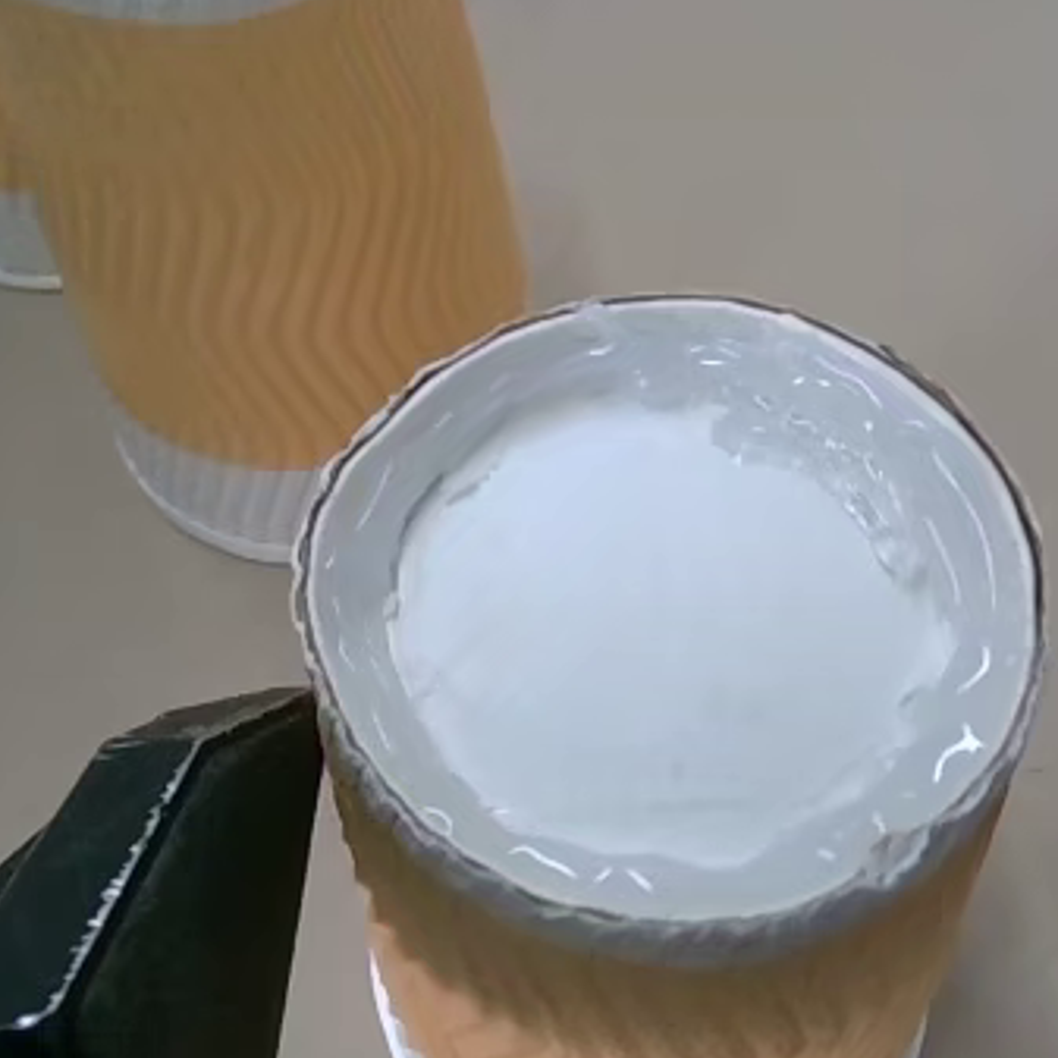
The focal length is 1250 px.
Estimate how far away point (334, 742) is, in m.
0.088
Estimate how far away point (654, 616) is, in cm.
9.1
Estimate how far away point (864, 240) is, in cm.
24.0
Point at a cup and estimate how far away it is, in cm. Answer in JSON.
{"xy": [246, 105], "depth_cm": 14.1}
